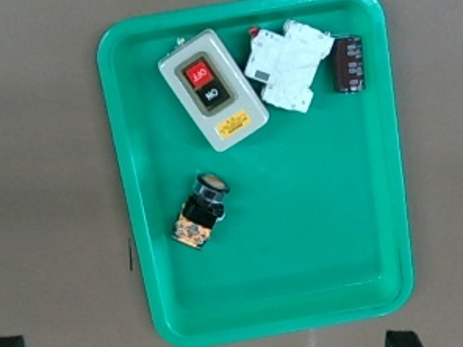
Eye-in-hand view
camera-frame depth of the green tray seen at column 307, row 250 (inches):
25
